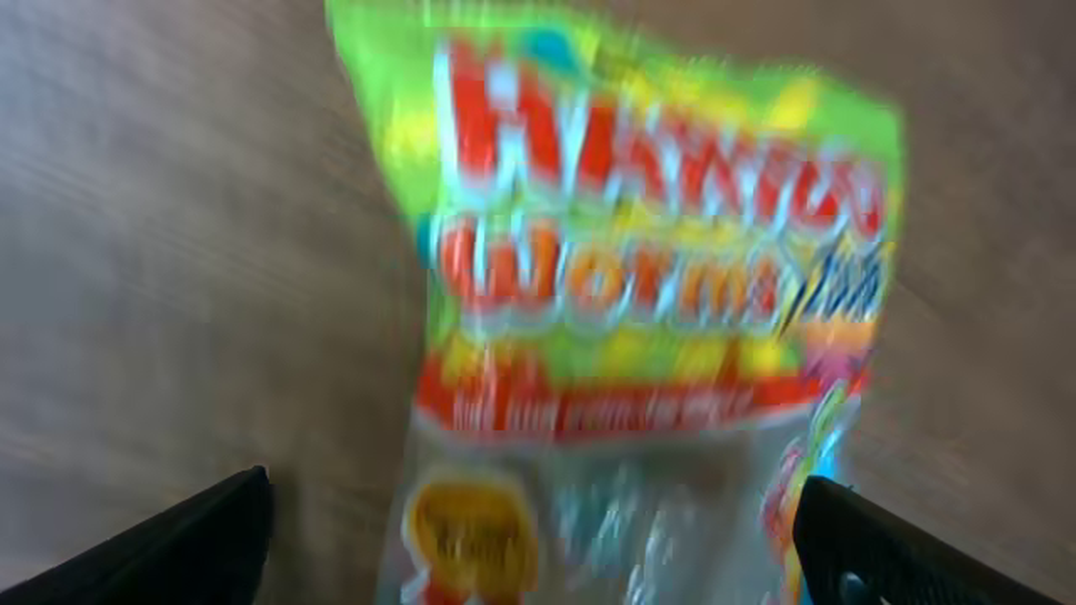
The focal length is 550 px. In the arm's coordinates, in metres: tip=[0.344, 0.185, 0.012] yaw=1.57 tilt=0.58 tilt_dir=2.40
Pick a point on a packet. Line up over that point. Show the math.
Packet: pixel (648, 192)
Spot straight below the gripper: (531, 500)
Offset right in the picture ≈ 0.017 m
Offset up in the picture ≈ 0.053 m
Picture right, in the arm's axes = (cos(yaw), sin(yaw)) = (cos(1.57), sin(1.57)) = (0.001, 1.000)
Picture up, in the arm's axes = (-sin(yaw), cos(yaw)) = (-1.000, 0.001)
Move = offset right · picture right + offset up · picture up = 0.017 · (0.001, 1.000) + 0.053 · (-1.000, 0.001) = (-0.053, 0.017) m
Goal = tip + move = (0.344, 0.185) + (-0.053, 0.017) = (0.291, 0.202) m
Length of the move = √((-0.053)² + 0.017²) = 0.056 m
Already lined up (within 0.02 m)? 0.056 ≥ 0.02, so no
